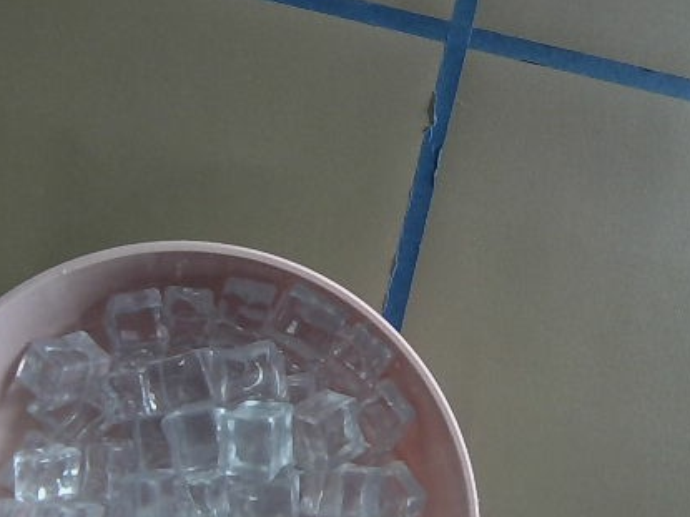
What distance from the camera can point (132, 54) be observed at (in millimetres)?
362

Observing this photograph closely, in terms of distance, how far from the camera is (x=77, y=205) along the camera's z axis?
1.194ft

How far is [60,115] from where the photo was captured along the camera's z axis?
14.33 inches

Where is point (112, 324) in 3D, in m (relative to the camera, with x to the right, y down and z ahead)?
(-0.091, 0.026, 0.310)

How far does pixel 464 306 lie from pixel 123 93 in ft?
0.61

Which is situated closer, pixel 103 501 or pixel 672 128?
pixel 103 501

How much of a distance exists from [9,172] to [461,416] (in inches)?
9.30

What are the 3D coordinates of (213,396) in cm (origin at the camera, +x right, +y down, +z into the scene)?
(-5.0, 5.3, 30.2)

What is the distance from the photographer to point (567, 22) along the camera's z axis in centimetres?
35.1

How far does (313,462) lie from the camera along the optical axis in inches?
11.85

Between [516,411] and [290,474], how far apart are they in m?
0.12

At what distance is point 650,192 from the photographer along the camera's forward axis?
0.35 m

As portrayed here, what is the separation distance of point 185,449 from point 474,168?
0.576 feet

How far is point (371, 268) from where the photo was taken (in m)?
0.36

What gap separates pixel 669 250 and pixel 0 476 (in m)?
0.30

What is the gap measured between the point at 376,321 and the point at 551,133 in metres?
0.15

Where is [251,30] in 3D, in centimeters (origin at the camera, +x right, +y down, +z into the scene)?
(-4.2, -10.5, 35.9)

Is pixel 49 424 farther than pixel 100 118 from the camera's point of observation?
No

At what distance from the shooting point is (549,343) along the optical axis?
1.158 feet

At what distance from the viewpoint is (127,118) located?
362 mm
